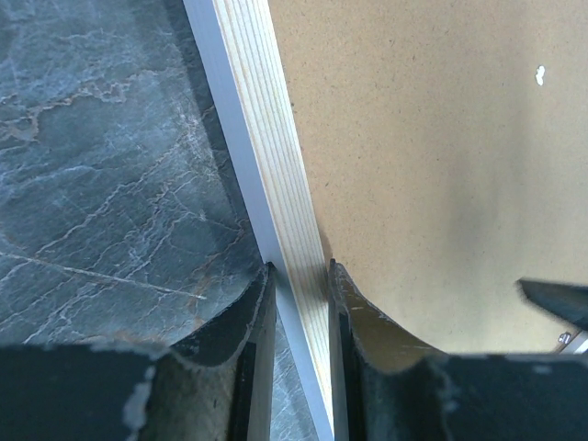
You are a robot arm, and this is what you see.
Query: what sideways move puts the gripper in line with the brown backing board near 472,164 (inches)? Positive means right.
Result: 3.3
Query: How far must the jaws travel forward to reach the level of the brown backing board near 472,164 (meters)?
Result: 0.064
